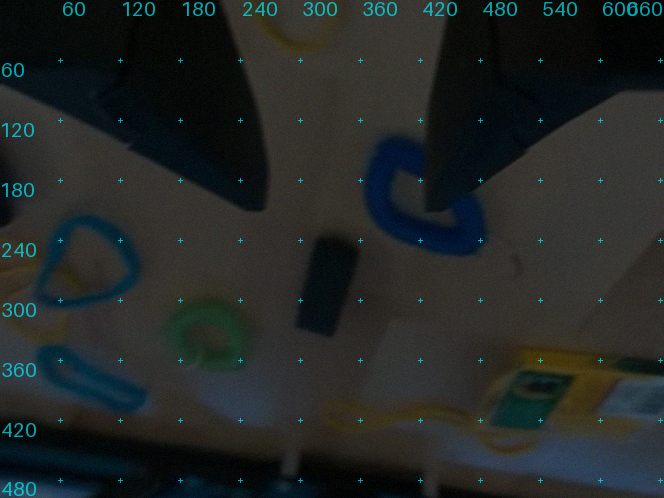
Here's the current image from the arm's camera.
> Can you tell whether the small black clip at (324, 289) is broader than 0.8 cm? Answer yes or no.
Yes.
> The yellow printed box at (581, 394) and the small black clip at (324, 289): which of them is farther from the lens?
The yellow printed box.
